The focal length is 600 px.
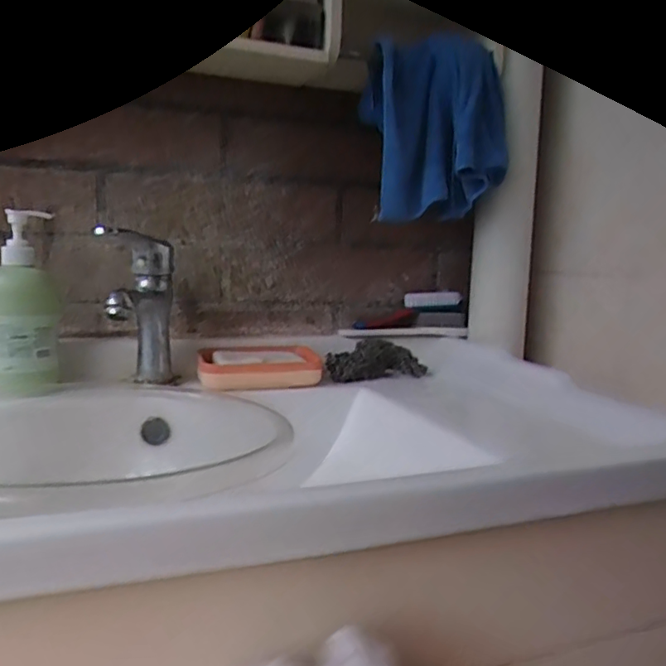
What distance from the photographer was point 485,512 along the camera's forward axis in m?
0.361

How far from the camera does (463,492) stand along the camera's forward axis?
355 millimetres

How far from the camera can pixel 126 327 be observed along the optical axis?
28.30 inches

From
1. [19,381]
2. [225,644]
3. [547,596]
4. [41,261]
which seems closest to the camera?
[225,644]

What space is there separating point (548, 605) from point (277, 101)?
61.8 cm

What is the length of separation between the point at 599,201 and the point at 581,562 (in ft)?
1.702

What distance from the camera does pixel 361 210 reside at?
794 mm

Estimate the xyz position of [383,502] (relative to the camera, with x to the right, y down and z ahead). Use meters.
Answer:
(0.028, 0.096, 0.337)

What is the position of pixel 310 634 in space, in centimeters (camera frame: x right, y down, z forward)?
(-1.3, 17.7, 35.0)

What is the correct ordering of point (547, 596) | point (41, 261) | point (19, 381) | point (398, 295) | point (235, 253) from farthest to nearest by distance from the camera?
point (398, 295) > point (235, 253) > point (41, 261) > point (19, 381) > point (547, 596)

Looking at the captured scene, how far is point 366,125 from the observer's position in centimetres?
73.9

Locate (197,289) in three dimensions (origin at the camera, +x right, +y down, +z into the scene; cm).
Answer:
(-16.8, -5.4, 74.3)

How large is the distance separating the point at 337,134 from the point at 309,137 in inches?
1.43

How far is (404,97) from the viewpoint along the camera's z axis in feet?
2.318

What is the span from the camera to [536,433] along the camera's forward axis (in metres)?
0.610

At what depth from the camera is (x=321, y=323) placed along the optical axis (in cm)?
80.1

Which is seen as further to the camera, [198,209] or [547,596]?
[198,209]

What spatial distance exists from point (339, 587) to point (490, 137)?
0.567 m

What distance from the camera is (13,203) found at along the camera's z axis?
0.665m

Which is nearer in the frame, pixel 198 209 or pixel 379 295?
pixel 198 209

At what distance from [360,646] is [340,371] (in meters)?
0.436

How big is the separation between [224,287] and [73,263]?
6.95 inches

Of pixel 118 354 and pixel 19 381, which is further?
pixel 118 354
